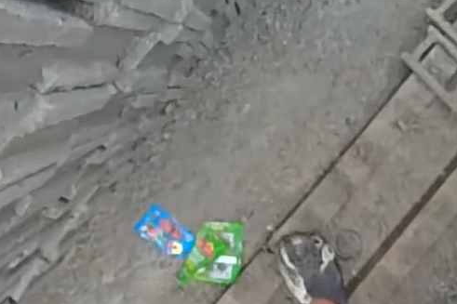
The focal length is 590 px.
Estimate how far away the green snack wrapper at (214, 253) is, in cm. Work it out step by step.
Endpoints: (182, 262), (242, 261)
True size ≈ 12.7 cm
Apparent size = √((242 - 182)² + (262 - 261)²) = 60 px
Depth = focal length · true size / apparent size = 590 · 12.7 / 60 = 124.9 cm
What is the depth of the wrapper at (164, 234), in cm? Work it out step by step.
Endpoints: (142, 215), (190, 250)
True size ≈ 12.7 cm
Apparent size = √((190 - 142)² + (250 - 215)²) = 59 px
Depth = focal length · true size / apparent size = 590 · 12.7 / 59 = 127.0 cm
